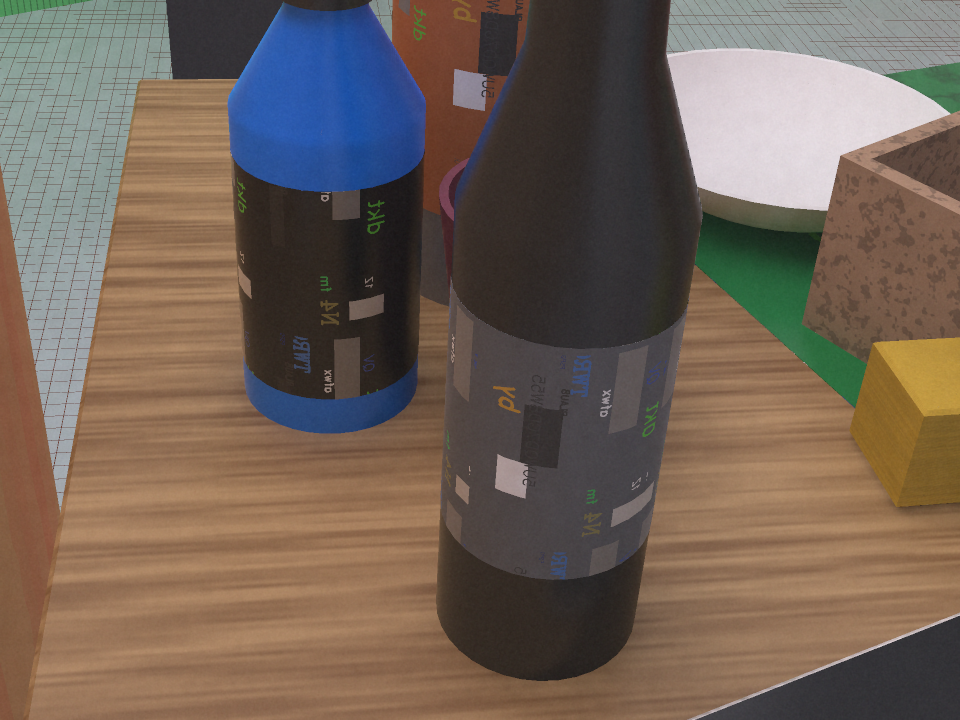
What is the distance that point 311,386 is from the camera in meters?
0.46

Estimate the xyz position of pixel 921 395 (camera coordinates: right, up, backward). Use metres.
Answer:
(0.142, -0.011, -0.433)

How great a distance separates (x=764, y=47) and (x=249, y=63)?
2877 mm

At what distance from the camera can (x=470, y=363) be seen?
33.2 cm

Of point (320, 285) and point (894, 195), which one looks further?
point (894, 195)

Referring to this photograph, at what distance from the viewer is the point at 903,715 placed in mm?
367

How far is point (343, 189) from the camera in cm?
41.2

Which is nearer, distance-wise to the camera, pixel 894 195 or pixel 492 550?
pixel 492 550

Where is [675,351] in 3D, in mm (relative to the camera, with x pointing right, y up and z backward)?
(49, 2, -334)

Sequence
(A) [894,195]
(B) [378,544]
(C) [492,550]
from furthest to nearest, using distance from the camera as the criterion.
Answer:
1. (A) [894,195]
2. (B) [378,544]
3. (C) [492,550]

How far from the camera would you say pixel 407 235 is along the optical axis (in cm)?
43.8

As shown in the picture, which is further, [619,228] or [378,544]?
[378,544]

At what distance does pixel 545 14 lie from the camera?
0.29 meters

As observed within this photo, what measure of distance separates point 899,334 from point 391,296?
19.4 cm

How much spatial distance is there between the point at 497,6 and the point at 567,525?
7.90 inches

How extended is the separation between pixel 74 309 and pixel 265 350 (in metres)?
1.74

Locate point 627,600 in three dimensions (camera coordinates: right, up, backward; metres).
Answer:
(0.042, -0.068, -0.379)

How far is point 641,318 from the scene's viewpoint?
0.31 meters

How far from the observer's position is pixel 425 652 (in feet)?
1.27

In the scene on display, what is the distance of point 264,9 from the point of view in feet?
7.25

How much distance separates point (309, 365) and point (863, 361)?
21.7 cm

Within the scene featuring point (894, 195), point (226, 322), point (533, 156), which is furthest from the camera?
point (226, 322)

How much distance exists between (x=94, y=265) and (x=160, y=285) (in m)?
1.74
